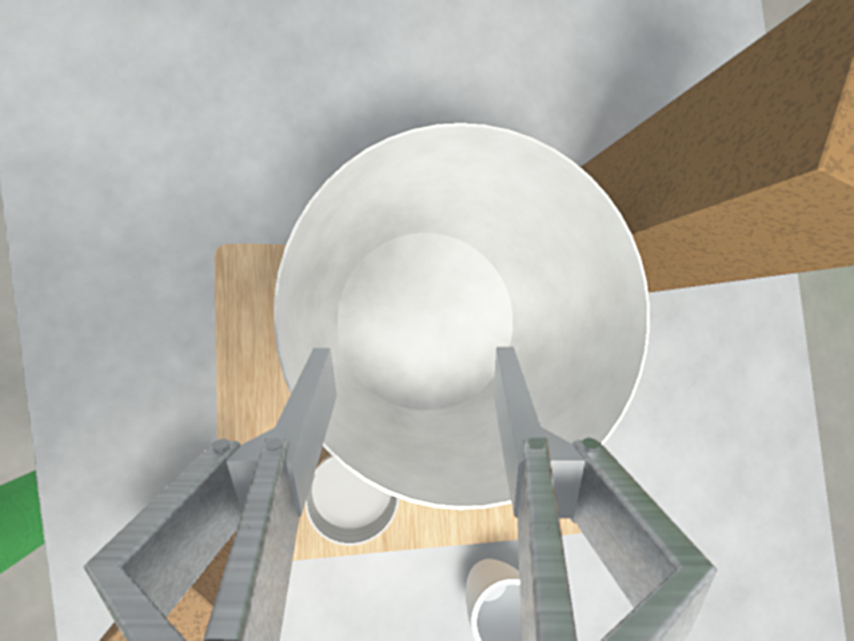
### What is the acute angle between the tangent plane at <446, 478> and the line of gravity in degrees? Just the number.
3

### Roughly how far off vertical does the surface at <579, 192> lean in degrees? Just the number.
1

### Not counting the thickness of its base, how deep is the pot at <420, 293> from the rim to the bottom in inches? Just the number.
6.0

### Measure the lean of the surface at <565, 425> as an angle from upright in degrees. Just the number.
3

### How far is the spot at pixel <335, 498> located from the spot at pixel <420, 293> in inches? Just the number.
7.0

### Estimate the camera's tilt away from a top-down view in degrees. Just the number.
9

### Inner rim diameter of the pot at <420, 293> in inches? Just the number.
7.9

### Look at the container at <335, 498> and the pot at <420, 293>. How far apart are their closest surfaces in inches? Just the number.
1.0

